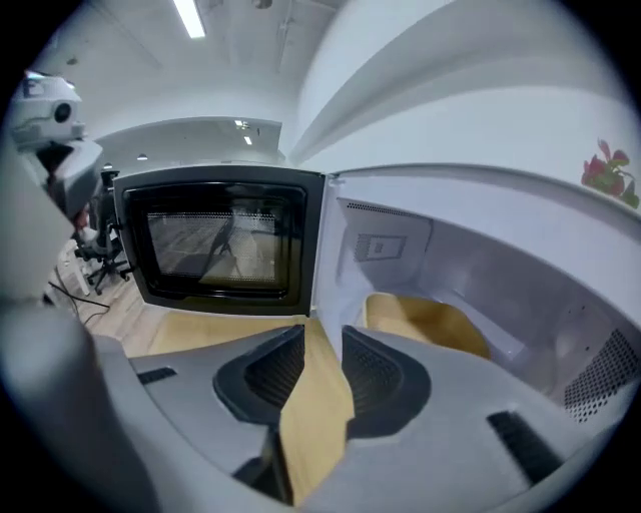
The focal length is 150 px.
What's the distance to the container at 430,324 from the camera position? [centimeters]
19.9 cm
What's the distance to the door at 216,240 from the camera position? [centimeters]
20.1 cm
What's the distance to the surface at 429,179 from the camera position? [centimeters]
7.2 cm
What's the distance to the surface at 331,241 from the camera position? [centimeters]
21.5 cm
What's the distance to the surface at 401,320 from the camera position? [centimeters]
20.9 cm
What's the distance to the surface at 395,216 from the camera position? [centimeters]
26.4 cm
